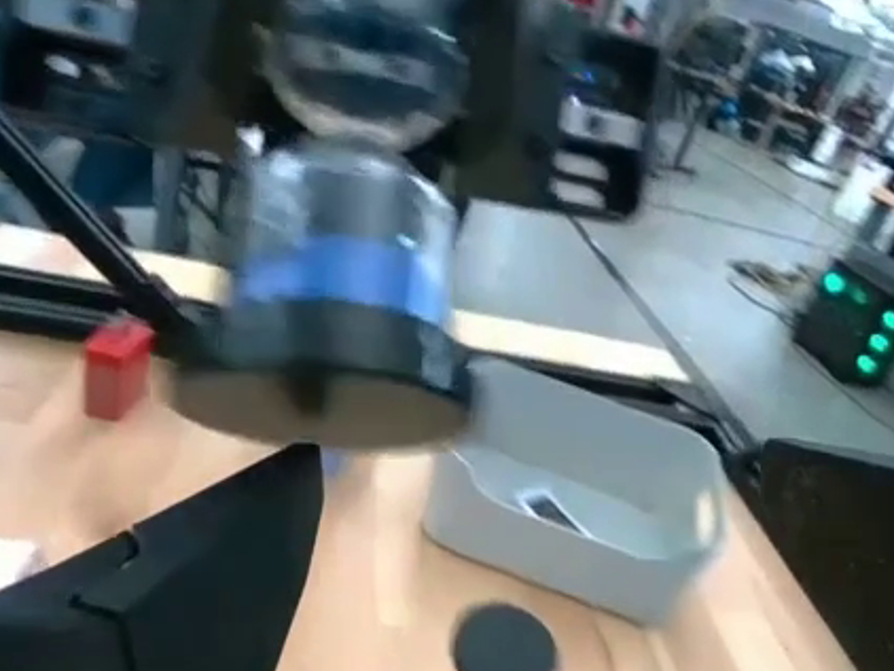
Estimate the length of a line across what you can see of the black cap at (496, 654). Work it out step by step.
True size ~ 4.5 cm
Opposite edges: (452, 654), (556, 654)
Size in pixels = 556 - 452 = 104 px
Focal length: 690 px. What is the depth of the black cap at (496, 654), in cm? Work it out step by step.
Distance = focal length * true size / size in pixels = 690 * 4.5 / 104 = 29.9 cm
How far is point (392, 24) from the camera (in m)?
0.120
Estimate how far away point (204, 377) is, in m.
0.087
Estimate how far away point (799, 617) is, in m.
0.502
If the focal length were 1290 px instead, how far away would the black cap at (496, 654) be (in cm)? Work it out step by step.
Distance = focal length * true size / size in pixels = 1290 * 4.5 / 104 = 55.8 cm
